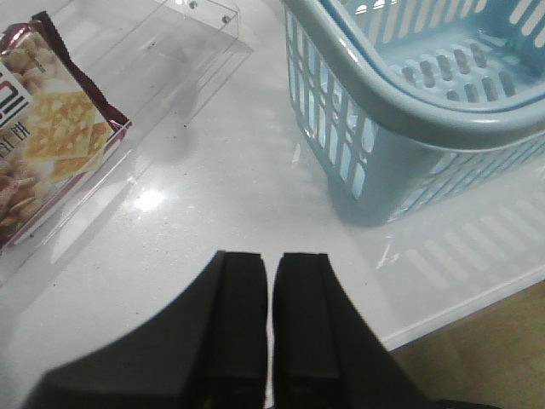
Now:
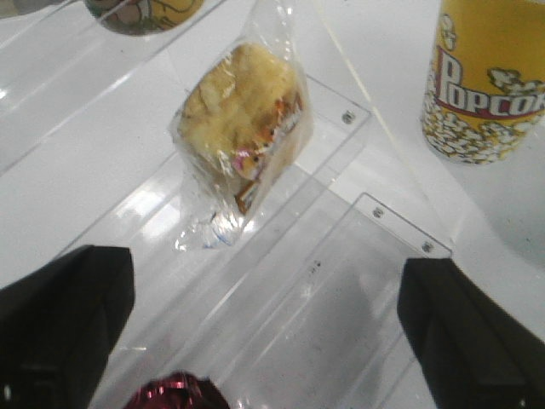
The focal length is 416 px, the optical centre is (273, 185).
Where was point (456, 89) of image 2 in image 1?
out of view
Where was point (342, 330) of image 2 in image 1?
[172, 80]
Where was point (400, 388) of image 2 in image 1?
[211, 104]
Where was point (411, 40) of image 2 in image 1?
out of view
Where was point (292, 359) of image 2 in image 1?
[135, 99]
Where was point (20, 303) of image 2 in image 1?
on the gripper
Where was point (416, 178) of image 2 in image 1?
out of view
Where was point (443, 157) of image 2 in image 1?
out of view
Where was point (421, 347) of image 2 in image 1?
on the gripper
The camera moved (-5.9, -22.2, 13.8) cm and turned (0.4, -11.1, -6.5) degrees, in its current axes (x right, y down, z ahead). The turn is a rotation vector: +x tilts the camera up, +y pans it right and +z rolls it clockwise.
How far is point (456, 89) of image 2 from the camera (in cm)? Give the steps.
Same point in image 1: out of view, so can't triangulate
Estimated depth ~ 31.0 cm
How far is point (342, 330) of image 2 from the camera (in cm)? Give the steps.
Same point in image 1: (172, 80)
Lens distortion: small
Without the rotation = (172, 80) rotated by (-0.4, 11.1, 6.5) degrees = (266, 80)
Parallax in y = 80 - 330 = -250 px
Pixels from centre = 80 - 185 = -105 px
Depth = (focal length * move down - pixels from centre * move ahead) / parallax = (416 * (-22.2) - (-105) * 13.8) / (-250) = (-9235.2 - (-1449)) / (-250) = -7786.2 / (-250) = 31.1 cm
